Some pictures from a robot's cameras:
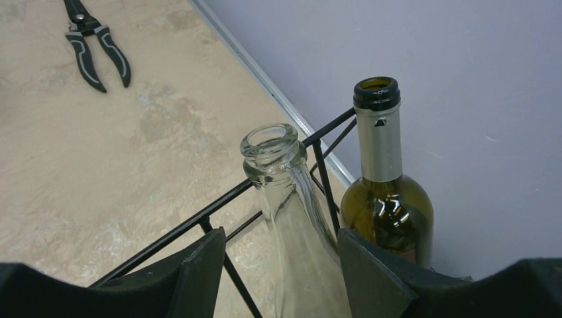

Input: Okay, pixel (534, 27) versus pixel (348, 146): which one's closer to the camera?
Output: pixel (534, 27)
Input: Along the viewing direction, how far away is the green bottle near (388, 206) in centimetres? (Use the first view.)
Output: 20.8
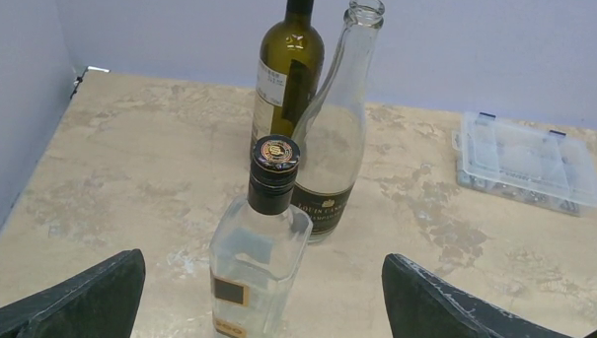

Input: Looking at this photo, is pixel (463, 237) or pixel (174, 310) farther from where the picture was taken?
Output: pixel (463, 237)
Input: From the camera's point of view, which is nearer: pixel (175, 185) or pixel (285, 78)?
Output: pixel (285, 78)
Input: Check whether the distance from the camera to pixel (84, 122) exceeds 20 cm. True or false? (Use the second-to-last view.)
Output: True.
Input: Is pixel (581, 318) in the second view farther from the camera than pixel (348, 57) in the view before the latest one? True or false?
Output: True.
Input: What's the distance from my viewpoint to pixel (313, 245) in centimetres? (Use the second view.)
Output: 54.2
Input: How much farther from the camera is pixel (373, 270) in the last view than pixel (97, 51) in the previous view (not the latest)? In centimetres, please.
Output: 13.7
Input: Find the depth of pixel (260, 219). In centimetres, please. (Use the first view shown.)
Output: 36.2
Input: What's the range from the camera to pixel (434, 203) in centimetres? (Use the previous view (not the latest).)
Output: 37.5
